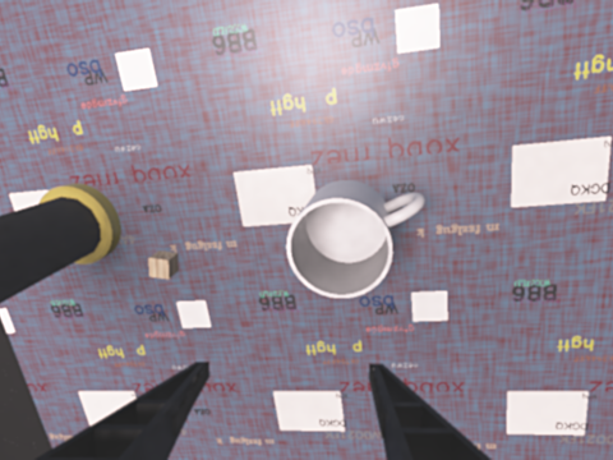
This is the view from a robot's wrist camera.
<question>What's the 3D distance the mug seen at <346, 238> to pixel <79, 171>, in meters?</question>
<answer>My estimate is 0.300 m.</answer>
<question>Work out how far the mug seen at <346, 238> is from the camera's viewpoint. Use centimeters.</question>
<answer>I'd say 42.2 cm.</answer>
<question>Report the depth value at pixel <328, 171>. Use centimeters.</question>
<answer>About 40.8 cm.</answer>
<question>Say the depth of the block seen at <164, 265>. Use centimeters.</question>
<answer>Close to 45.1 cm.</answer>
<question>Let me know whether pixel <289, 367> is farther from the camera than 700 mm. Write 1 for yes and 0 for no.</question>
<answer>0</answer>
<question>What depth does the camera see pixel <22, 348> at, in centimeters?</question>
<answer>Somewhere near 55.6 cm.</answer>
